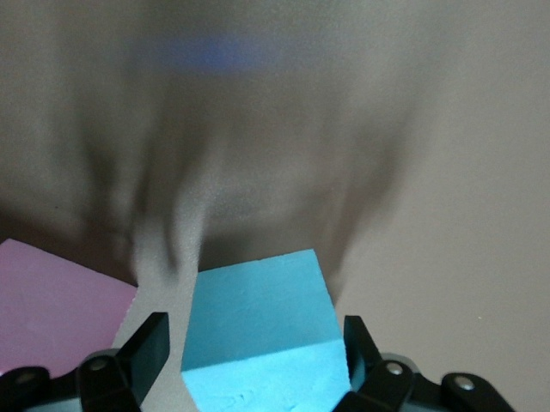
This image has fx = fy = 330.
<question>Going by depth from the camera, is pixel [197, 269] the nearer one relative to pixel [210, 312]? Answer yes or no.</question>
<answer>no</answer>
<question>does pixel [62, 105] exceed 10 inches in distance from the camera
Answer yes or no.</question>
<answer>no</answer>
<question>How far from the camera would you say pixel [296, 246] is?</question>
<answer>6.6 inches</answer>
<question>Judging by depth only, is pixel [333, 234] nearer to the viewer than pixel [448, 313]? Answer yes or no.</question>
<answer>yes</answer>
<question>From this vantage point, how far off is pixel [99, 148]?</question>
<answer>5.4 inches</answer>
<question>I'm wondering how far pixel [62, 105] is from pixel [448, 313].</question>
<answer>8.9 inches</answer>
